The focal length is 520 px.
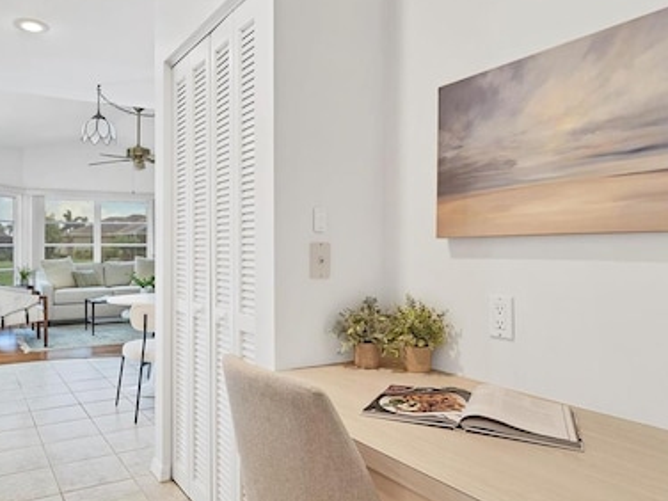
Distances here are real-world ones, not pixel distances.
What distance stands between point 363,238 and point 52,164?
7.34m

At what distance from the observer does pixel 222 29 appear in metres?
1.99

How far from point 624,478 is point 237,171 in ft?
4.55

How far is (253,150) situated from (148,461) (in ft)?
6.20

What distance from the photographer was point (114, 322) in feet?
24.4

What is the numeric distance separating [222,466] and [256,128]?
1.30 metres

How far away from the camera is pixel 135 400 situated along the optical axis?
366 cm

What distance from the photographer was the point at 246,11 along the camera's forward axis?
1825 mm

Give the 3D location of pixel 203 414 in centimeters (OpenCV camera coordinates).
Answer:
(-56, 70, 213)

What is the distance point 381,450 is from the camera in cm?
103

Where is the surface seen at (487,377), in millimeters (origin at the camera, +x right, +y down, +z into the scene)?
(424, 364, 1576)

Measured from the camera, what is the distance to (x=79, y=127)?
6572 mm

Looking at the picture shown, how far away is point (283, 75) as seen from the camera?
162 centimetres

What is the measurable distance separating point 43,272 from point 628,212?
7470mm

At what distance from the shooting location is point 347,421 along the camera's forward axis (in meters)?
1.18

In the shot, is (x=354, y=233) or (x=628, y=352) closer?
(x=628, y=352)

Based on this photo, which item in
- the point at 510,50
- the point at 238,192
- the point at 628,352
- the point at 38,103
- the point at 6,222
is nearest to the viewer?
the point at 628,352

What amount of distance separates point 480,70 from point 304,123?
1.72 feet

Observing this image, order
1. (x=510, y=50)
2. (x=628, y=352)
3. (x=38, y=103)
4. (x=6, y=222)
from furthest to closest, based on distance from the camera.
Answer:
(x=6, y=222)
(x=38, y=103)
(x=510, y=50)
(x=628, y=352)

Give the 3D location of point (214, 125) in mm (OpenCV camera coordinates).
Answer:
(-482, -497, 2031)

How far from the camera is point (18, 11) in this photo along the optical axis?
107 inches

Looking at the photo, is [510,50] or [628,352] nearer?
[628,352]

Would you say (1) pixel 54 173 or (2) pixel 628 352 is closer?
(2) pixel 628 352
